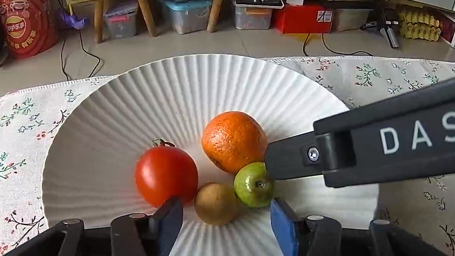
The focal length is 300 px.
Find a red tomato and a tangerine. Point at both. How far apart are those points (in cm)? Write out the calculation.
Red tomato: pixel (165, 172), depth ~ 16.7 cm
Tangerine: pixel (234, 141), depth ~ 18.3 cm
Difference in the image plane ~ 4.3 cm
Depth difference = 18.3 - 16.7 = 1.6 cm
Distance = sqrt(difference in the image plane**2 + depth difference**2) = sqrt(4.3**2 + 1.6**2) = 4.6 cm
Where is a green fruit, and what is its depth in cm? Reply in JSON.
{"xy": [254, 185], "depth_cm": 16.2}
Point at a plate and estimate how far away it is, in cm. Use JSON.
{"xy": [167, 99], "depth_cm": 23.4}
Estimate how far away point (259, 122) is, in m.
0.228
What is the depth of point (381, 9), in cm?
111.3
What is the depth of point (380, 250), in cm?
7.4
